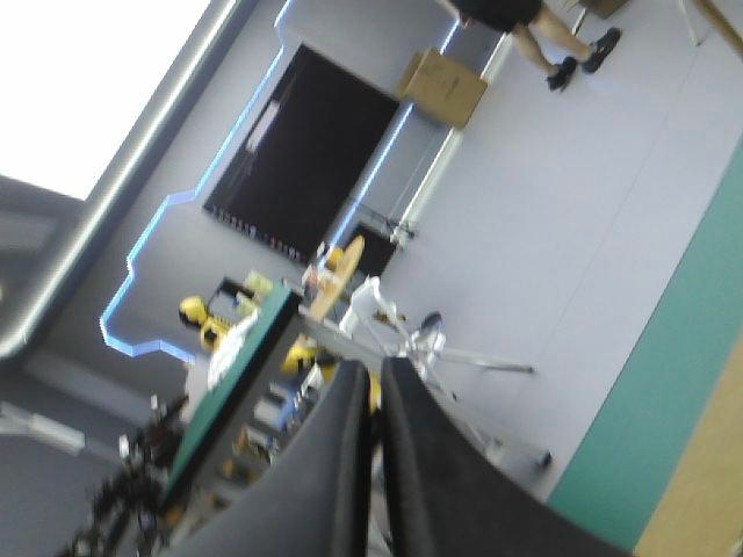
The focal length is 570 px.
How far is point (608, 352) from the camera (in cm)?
238.6
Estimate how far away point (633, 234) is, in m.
2.646
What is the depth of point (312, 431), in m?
0.088
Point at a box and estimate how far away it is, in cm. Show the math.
Location: (445, 89)
Edge pixels: (407, 69), (476, 106)
Size in pixels = √((476 - 407)² + (106 - 69)²) = 78 px
Actual size ≈ 81.0 cm
Distance from the camera = focal length × actual size / size in pixels = 570 × 81.0 / 78 = 591.9 cm
